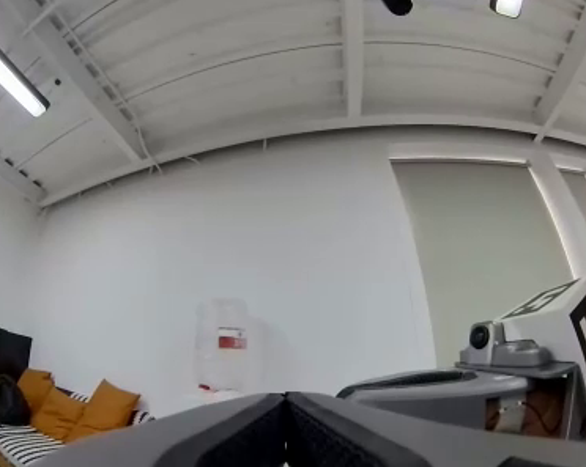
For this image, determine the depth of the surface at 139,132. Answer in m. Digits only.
1.983
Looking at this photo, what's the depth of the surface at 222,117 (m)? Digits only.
2.022
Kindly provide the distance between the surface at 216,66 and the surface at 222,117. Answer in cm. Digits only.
46.3
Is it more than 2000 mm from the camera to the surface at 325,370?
No
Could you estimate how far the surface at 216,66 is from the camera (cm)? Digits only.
162.9
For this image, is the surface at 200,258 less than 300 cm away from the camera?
Yes
